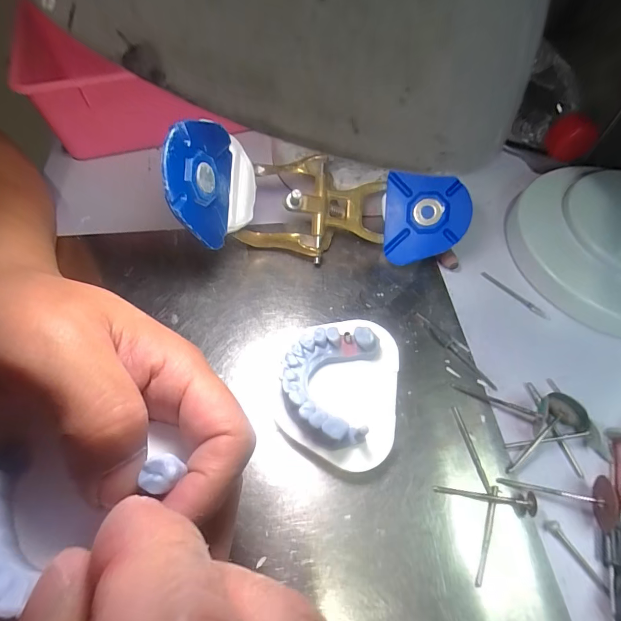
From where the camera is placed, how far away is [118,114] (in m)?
0.279

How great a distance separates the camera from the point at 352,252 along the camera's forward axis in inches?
10.32

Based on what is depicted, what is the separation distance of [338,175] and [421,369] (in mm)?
146

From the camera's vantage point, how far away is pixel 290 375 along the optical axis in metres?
0.188

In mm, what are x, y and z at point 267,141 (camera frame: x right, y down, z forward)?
(-35, -135, 300)

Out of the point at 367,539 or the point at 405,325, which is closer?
the point at 367,539

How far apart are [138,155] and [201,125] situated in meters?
0.153

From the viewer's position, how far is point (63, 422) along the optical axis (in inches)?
4.00

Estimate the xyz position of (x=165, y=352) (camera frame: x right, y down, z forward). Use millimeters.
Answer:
(-51, 15, 133)

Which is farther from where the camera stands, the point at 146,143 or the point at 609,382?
the point at 146,143

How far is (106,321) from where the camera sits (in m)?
0.123

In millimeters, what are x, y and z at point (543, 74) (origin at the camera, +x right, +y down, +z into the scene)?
(205, -208, 332)

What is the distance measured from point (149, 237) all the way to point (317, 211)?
12.2 cm

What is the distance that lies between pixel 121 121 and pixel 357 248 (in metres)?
0.204

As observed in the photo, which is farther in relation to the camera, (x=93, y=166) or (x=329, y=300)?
(x=93, y=166)

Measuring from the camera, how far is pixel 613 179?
0.278m

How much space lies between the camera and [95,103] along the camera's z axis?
268 millimetres

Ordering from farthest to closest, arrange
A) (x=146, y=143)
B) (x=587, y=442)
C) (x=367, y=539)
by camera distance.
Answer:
1. (x=146, y=143)
2. (x=587, y=442)
3. (x=367, y=539)

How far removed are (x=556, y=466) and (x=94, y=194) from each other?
13.97 inches

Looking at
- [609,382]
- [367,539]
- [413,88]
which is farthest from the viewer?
[609,382]

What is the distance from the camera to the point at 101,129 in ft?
0.943

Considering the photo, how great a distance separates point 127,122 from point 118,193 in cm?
5.4

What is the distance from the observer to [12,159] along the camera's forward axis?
9.18 inches
